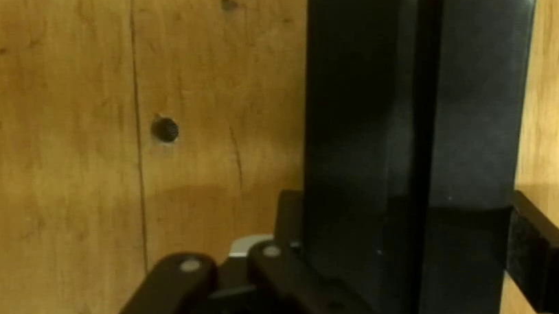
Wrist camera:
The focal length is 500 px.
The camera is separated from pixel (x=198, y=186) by 0.181 m.
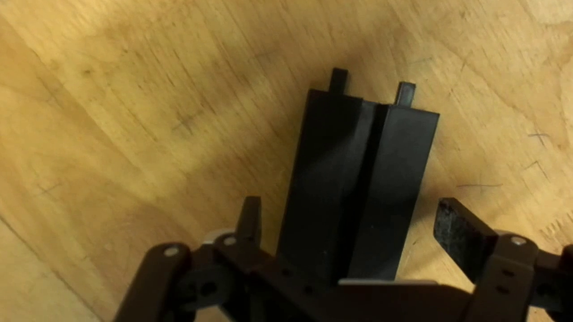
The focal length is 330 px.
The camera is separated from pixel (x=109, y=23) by 0.160 m.
